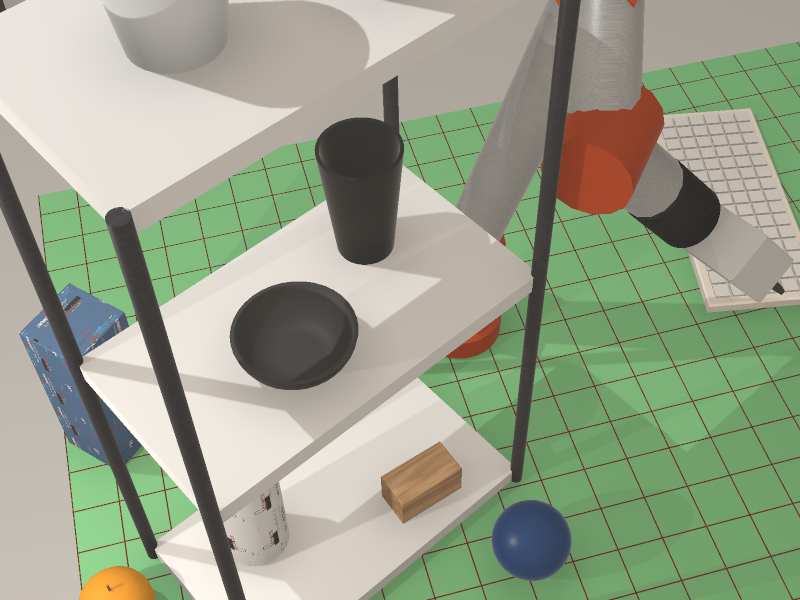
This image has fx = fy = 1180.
Along the viewing direction, how far away is the bowl at (294, 335)?
A. 31.9 cm B. 63.0 cm C. 44.8 cm D. 88.5 cm
Answer: D.
Report the depth value at the cup at (366, 197).
A. 134.7 cm B. 331.1 cm C. 85.9 cm D. 211.1 cm
Answer: C.
Looking at this photo, is the block at (421, 482) or the surface at (259, 379) farther from where the picture was taken?
A. the surface at (259, 379) B. the block at (421, 482)
Answer: B.
Given the surface at (590, 356) and the ball at (531, 540), return the one farther from the camera.
A. the surface at (590, 356) B. the ball at (531, 540)
Answer: A.
camera to the surface at (527, 172) distance pls
A. 103.9 cm B. 183.2 cm C. 570.1 cm D. 323.2 cm
Answer: A.
From the camera's viewpoint, is the surface at (722, 49) closer in than the surface at (376, 511)?
A. No B. Yes
Answer: A.
I'd like the distance from the camera to the surface at (628, 569).
A. 66.4 cm B. 111.2 cm
Answer: B.
I'd like the distance from the camera to the surface at (451, 428).
A. 197.0 cm B. 539.1 cm C. 119.0 cm D. 325.9 cm
Answer: C.
